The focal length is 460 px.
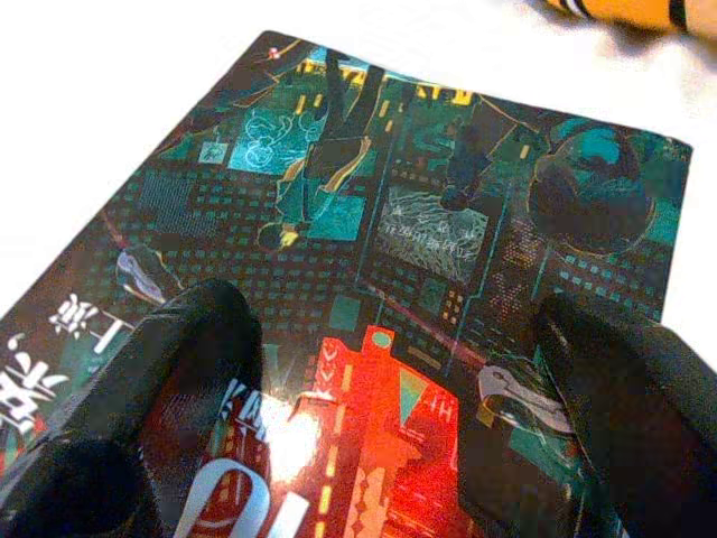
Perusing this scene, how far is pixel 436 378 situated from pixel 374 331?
1.6 cm

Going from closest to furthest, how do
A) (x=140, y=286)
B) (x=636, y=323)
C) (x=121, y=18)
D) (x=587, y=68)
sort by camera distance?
(x=636, y=323), (x=140, y=286), (x=587, y=68), (x=121, y=18)

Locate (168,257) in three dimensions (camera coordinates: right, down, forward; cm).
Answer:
(-4.6, -0.2, 10.8)

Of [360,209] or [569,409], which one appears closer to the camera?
[569,409]

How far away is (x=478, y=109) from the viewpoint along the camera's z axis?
12.7 centimetres

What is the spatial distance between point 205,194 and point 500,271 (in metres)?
0.08

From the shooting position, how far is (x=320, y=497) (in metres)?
0.08

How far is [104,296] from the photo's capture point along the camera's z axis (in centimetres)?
10.3

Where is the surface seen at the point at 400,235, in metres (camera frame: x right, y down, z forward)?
(0.010, -0.007, 0.109)

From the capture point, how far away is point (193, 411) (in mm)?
73

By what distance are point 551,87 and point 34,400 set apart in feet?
0.56

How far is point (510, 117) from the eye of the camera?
0.12 m

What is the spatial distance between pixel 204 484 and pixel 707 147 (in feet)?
0.51

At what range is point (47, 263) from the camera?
0.12 metres

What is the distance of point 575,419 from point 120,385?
0.08 m

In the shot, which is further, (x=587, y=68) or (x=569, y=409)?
(x=587, y=68)

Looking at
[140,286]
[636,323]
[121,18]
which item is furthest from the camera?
[121,18]

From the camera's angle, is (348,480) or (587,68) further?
(587,68)

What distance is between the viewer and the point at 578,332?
3.23 inches

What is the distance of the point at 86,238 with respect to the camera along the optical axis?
0.11m

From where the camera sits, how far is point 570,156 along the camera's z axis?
0.12 metres

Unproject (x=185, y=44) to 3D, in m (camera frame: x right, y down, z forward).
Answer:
(-0.073, -0.092, 0.187)

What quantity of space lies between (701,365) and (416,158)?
7.8 cm
